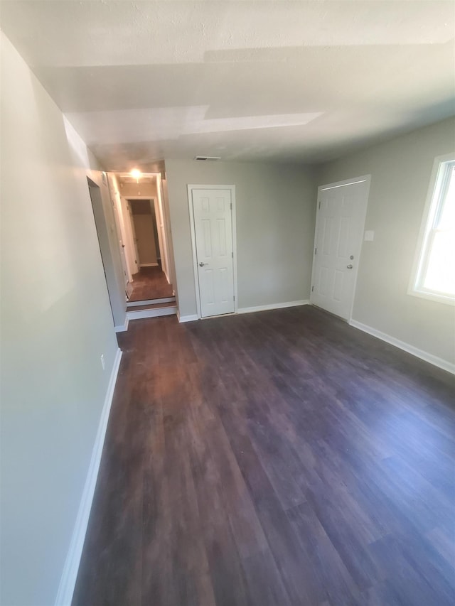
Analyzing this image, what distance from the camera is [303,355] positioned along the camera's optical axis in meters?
2.89

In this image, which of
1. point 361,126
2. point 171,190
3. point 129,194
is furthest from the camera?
point 129,194

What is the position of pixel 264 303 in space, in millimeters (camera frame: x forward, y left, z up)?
(4426, -684, 0)

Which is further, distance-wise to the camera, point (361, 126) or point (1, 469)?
point (361, 126)

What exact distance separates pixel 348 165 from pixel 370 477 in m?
3.72

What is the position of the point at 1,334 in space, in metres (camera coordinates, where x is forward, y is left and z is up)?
(0.80, 0.77, -0.11)

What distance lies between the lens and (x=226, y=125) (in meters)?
2.19

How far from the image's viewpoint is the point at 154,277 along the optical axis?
21.5ft

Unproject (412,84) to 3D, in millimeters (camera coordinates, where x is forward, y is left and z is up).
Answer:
(1651, -1290, 1526)

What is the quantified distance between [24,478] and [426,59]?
112 inches

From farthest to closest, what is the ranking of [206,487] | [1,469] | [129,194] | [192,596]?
[129,194], [206,487], [192,596], [1,469]

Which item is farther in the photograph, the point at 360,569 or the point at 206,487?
the point at 206,487

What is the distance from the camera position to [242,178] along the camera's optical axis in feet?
12.2

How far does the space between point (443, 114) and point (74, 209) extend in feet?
10.8

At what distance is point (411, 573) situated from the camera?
109 cm

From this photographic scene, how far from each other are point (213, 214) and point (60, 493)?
3.48 m

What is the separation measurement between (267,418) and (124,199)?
269 inches

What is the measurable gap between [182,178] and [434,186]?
9.84ft

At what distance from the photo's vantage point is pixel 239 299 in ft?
13.9

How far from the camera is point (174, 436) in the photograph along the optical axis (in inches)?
72.7

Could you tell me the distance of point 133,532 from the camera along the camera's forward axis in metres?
1.26

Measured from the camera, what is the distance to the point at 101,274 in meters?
2.50

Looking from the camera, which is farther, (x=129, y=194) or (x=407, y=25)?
(x=129, y=194)
